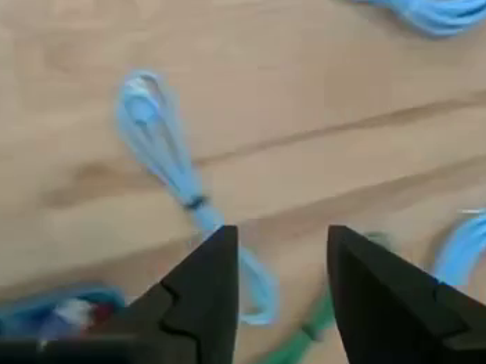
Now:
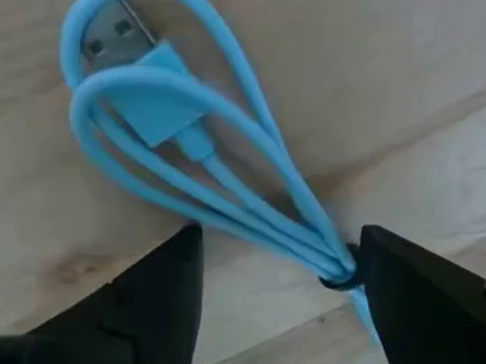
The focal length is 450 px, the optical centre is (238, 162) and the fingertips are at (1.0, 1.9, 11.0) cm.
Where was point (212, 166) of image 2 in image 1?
[156, 139]
